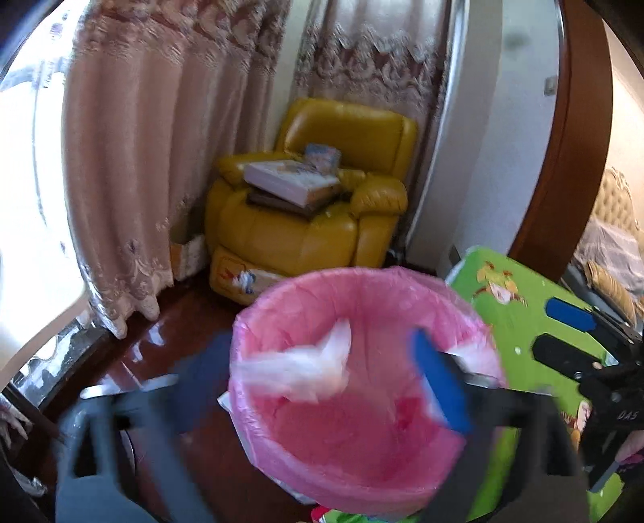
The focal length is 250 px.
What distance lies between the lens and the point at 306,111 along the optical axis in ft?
4.45

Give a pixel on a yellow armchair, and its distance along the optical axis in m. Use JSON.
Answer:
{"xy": [314, 217], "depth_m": 0.987}

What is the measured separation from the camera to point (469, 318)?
22.8 centimetres

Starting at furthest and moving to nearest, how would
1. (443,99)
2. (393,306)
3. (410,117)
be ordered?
(410,117) > (443,99) > (393,306)

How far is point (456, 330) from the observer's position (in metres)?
0.23

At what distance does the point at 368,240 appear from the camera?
925mm

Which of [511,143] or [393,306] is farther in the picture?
[511,143]

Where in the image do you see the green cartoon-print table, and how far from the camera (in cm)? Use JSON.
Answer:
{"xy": [519, 306], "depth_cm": 32.6}

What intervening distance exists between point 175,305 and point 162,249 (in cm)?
28.8

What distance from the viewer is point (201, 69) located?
2.345 ft

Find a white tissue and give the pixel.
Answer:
(310, 370)

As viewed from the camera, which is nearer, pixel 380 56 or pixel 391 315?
pixel 391 315

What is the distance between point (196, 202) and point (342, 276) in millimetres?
1136

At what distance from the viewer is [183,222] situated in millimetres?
1075

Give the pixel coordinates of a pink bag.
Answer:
(362,402)

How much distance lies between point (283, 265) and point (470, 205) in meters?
1.13

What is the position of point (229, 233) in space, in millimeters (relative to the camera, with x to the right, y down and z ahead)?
(-409, -139, 1008)

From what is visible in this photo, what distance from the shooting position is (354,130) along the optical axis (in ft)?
4.24

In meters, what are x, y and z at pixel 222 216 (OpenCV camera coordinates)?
(-0.443, -0.213, 1.006)

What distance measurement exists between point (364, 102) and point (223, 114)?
38.48 inches

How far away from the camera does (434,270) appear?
5.519ft
